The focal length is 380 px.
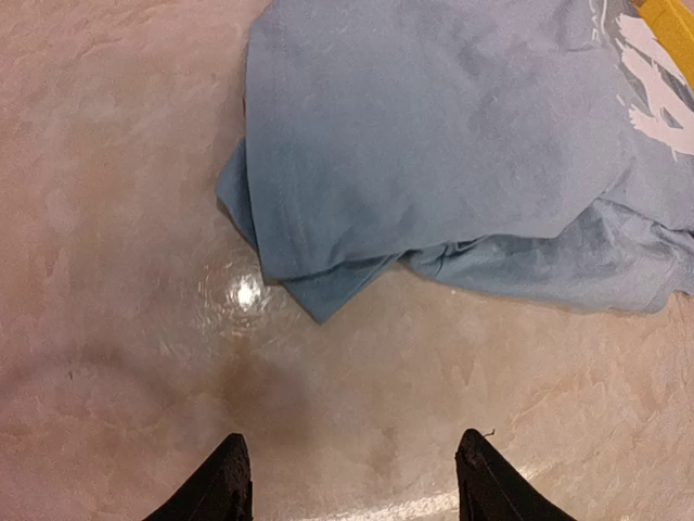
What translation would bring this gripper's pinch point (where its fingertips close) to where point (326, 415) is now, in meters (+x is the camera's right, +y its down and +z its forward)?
(-0.010, 0.014, 0.060)

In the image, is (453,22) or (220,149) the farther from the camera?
(453,22)

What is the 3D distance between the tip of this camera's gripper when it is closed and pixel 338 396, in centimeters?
6.3

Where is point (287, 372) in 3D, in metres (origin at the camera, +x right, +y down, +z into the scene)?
(-0.025, 0.047, 0.154)

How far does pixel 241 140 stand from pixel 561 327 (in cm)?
19.7

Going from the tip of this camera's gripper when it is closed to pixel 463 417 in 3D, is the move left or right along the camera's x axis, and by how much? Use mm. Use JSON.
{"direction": "right", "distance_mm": 54}

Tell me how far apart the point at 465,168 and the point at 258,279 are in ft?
0.35

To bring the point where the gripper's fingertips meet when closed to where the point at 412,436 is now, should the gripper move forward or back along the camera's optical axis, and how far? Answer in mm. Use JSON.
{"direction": "forward", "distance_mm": 66}

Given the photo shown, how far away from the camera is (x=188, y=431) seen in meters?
0.14

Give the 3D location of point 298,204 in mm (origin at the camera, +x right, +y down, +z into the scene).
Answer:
(-21, -24, 159)

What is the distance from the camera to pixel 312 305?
0.530 ft

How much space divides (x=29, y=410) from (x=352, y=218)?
0.565ft

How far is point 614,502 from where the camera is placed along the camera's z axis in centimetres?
17.6

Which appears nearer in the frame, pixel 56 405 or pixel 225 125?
pixel 56 405

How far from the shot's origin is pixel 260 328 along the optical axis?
15.6 cm

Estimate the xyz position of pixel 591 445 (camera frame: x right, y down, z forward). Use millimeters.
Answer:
(148, 112, 181)

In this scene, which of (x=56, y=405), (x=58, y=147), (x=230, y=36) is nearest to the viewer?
(x=56, y=405)

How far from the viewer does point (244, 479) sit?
87mm

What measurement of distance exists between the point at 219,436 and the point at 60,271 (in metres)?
0.10

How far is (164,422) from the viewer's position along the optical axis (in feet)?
0.45

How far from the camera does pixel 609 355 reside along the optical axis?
0.20 m

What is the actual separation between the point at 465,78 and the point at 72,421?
25.7 centimetres

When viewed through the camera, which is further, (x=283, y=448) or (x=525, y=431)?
(x=525, y=431)

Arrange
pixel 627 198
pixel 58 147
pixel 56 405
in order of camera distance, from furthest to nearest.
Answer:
pixel 627 198 → pixel 58 147 → pixel 56 405

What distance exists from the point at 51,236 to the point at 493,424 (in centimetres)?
23.2

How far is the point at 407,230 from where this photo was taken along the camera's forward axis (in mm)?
159

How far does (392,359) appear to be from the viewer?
16.6 cm
